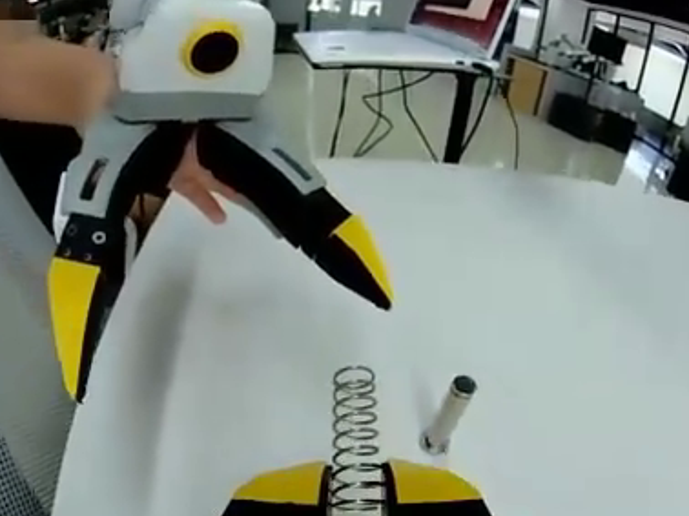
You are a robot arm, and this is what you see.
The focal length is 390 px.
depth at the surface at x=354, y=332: 0.259 metres
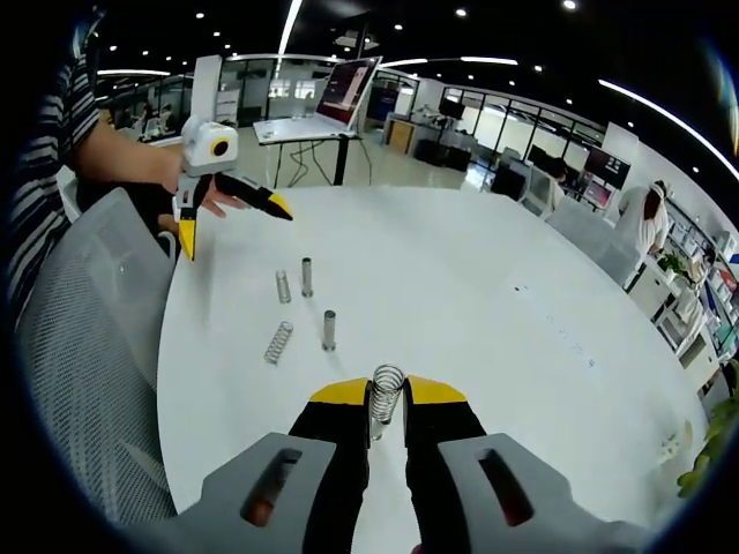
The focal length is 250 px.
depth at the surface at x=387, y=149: 4.737 metres
